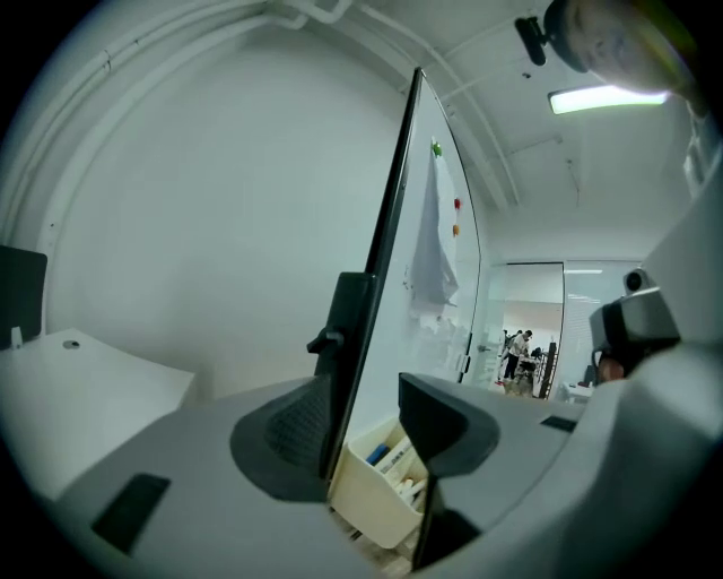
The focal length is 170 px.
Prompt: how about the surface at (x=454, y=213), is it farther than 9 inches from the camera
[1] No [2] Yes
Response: 2

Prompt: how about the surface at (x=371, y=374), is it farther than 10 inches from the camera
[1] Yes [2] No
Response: 2

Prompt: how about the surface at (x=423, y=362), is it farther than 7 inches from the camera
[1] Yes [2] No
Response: 1

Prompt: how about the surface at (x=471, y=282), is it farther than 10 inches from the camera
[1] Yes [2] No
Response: 1

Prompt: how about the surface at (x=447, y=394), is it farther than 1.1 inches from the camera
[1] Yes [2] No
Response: 1

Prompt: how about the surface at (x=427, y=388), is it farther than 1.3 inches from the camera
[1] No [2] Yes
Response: 2

